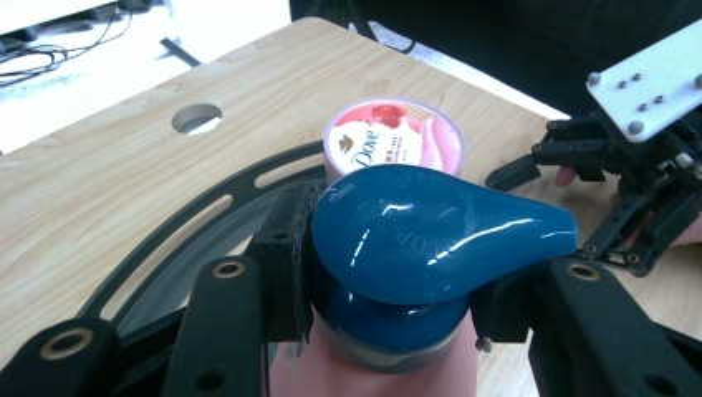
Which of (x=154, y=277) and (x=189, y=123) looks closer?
(x=154, y=277)

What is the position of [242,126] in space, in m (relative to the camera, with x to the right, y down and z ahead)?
(-0.109, -0.073, 0.360)

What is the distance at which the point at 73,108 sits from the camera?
1344mm

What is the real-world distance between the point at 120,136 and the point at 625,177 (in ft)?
1.386

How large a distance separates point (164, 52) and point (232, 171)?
1623 mm

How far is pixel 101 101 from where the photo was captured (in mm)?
1378

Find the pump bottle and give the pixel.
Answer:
[398, 366]

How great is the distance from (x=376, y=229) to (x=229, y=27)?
2003mm

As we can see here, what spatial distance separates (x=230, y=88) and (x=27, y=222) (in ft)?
0.730

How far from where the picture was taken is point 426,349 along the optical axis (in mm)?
83

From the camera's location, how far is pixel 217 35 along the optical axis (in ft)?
5.645

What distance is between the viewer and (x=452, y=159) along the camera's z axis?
0.234m

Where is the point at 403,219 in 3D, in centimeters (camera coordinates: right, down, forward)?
(1.1, 0.4, 7.7)

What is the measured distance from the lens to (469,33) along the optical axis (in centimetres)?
120.1

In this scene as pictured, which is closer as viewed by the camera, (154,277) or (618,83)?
(618,83)

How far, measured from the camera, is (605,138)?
0.251 m

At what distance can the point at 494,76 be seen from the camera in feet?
4.051

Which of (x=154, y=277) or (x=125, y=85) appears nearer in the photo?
(x=154, y=277)
